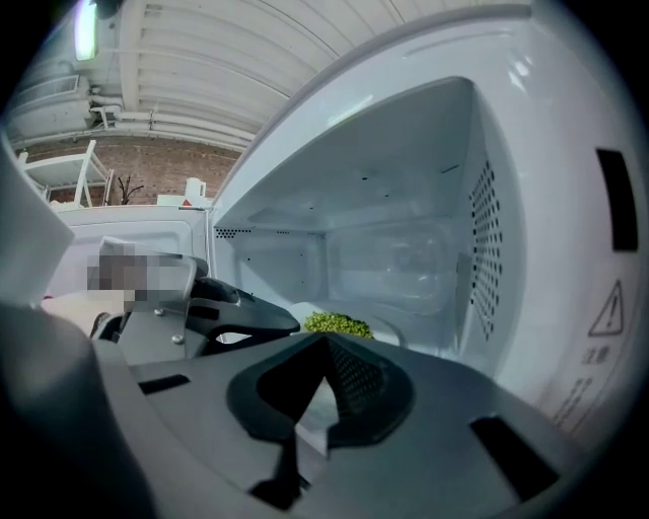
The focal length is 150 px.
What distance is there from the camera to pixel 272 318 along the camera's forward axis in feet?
0.408

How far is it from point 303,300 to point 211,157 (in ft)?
8.006

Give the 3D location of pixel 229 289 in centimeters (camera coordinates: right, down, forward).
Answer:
(-8.0, 3.0, 11.7)

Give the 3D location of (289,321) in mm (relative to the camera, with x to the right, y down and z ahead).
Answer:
(-33, 65, 138)

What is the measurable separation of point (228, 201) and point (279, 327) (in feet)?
0.455

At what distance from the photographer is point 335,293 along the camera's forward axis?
36.7 centimetres

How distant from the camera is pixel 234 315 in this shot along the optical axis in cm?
10.2

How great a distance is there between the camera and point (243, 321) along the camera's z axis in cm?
10.4

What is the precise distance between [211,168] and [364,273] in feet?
7.879

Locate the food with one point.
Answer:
[337, 325]

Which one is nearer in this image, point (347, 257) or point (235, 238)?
point (235, 238)

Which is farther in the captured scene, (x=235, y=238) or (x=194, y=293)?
(x=235, y=238)

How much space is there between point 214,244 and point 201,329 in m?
0.161

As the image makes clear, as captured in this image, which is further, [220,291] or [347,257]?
[347,257]

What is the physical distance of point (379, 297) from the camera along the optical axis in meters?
0.296

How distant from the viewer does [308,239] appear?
0.341m

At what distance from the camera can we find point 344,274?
0.351 m

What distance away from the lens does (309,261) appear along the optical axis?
1.129 ft
